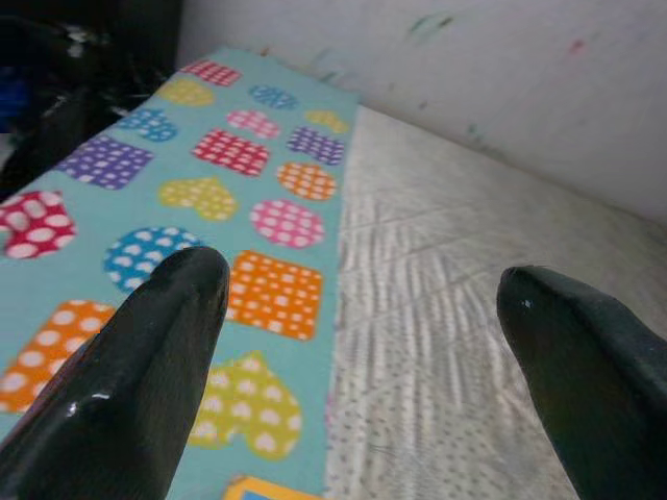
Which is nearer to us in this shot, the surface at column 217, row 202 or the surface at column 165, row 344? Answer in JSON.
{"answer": "surface at column 165, row 344"}
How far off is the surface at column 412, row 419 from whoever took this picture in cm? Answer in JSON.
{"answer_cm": 52.8}
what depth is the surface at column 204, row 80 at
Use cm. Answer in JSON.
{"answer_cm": 103.0}
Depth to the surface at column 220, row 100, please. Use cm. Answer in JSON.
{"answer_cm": 98.6}
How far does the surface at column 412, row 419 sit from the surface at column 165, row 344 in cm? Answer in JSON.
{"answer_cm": 51.7}
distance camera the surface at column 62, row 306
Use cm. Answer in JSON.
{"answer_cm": 47.2}
